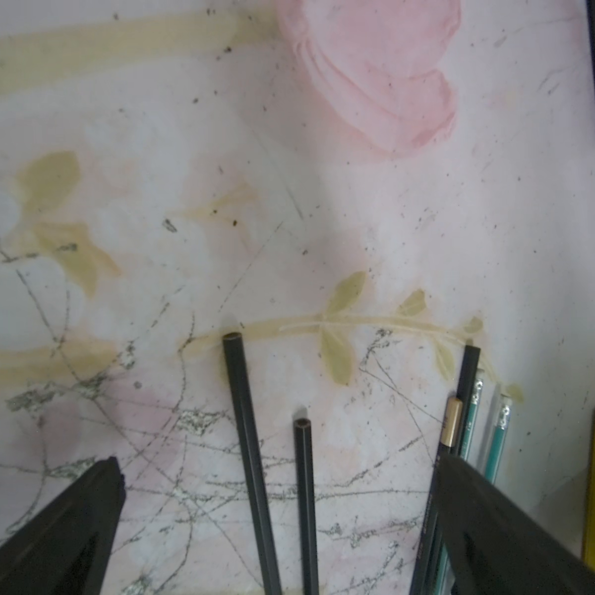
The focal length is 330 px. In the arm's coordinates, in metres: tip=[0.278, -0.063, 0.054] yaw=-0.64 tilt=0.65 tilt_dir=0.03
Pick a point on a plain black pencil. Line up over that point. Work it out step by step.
Plain black pencil: pixel (234, 352)
Going straight down, the gripper lands at: (228, 423)
Gap right in the image ≈ 0.000 m
Gap up in the image ≈ 0.026 m
Image right, in the arm's axes = (cos(yaw), sin(yaw)) = (cos(-0.64), sin(-0.64)) = (0.802, -0.597)
Image up, in the arm's axes = (-sin(yaw), cos(yaw)) = (0.597, 0.802)
Move = gap right × image right + gap up × image up = 0.000 × (0.802, -0.597) + 0.026 × (0.597, 0.802) = (0.016, 0.021) m
Target = tip + move = (0.278, -0.063) + (0.016, 0.021) = (0.294, -0.042) m
Length of the move = √(0.016² + 0.021²) = 0.026 m
Lined up to begin with (within 0.02 m)? 0.026 ≥ 0.02, so no
